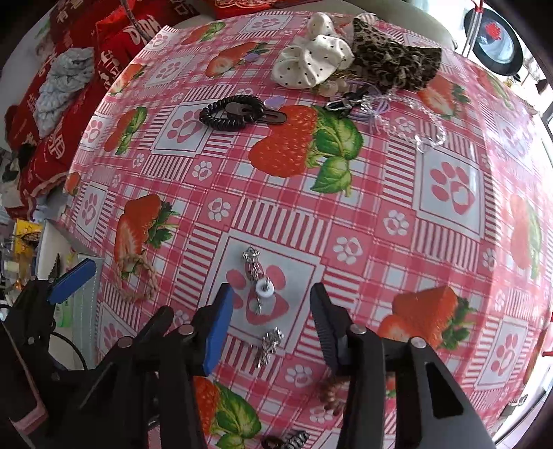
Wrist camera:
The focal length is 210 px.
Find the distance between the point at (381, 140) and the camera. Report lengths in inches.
5.6 inches
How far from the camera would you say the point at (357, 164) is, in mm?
143 millimetres
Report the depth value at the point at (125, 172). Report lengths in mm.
199 millimetres
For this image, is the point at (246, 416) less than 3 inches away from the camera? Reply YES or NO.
NO
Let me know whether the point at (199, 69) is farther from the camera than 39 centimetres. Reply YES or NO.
NO
